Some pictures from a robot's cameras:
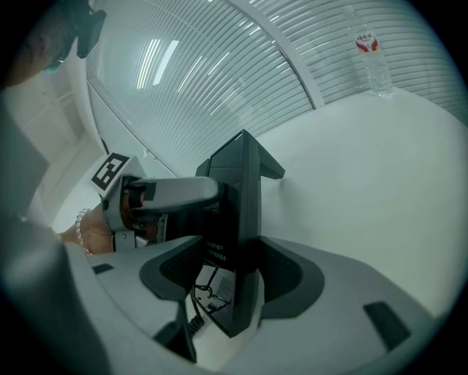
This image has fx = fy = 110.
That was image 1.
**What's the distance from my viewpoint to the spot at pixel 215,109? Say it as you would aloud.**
seventeen inches

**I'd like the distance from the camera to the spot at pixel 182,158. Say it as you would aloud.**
thirty inches

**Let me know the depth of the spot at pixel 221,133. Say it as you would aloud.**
twenty inches

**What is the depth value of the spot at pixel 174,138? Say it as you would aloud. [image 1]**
twenty-five inches

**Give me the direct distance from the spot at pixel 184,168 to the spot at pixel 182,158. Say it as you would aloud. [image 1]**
four inches

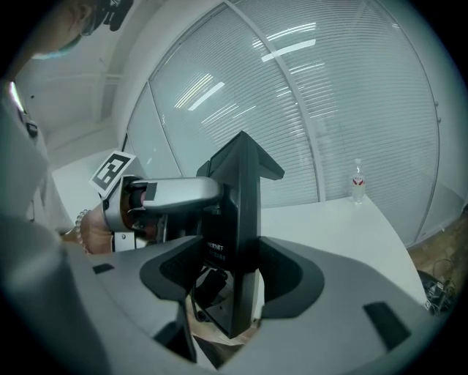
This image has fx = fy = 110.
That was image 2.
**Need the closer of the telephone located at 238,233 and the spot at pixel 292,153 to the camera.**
the telephone located at 238,233

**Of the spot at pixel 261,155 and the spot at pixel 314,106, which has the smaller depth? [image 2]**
the spot at pixel 261,155

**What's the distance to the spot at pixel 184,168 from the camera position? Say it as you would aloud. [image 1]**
thirty-three inches

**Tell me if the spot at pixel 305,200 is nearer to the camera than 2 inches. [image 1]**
no

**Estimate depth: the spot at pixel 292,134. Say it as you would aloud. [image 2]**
twenty-one inches

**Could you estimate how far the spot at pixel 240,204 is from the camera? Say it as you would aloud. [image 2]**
four inches

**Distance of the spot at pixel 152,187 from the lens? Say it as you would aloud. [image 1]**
four inches

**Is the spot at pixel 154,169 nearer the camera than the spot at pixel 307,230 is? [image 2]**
no

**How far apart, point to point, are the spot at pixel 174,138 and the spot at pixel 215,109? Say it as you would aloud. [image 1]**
fourteen inches

